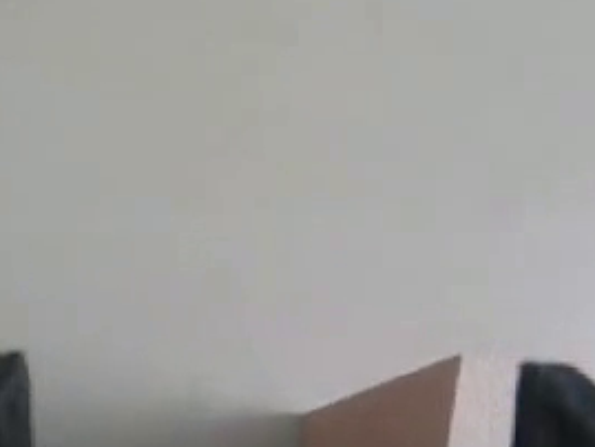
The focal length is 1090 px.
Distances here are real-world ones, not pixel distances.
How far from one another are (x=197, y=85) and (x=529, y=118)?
0.146 m

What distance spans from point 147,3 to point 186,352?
120mm

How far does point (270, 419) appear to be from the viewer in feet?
1.097

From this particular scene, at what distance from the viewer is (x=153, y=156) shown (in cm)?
34.5

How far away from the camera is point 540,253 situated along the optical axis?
413mm

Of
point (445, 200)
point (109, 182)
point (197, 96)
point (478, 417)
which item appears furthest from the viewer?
point (445, 200)

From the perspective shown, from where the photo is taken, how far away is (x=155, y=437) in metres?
0.314

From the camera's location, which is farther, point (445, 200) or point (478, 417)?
point (445, 200)

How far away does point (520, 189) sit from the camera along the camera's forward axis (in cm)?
42.0

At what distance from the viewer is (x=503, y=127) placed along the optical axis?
428mm

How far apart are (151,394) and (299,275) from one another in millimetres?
67

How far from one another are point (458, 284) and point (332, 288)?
0.173 feet

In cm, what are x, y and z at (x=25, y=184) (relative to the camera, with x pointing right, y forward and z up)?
(-8.0, 32.0, 1.1)

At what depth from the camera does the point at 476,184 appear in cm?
41.0

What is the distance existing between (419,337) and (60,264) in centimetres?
12.6

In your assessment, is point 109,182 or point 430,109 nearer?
point 109,182

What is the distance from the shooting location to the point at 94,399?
0.309 meters

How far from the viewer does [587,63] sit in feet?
1.528

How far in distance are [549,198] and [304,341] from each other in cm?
13.2

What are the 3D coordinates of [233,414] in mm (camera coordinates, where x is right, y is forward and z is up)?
(-19, 329, -57)

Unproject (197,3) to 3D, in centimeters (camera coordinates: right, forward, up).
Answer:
(-3.5, 37.4, 7.7)

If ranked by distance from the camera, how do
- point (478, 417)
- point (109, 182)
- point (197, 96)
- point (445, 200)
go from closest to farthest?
point (478, 417)
point (109, 182)
point (197, 96)
point (445, 200)

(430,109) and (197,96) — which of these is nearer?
(197,96)
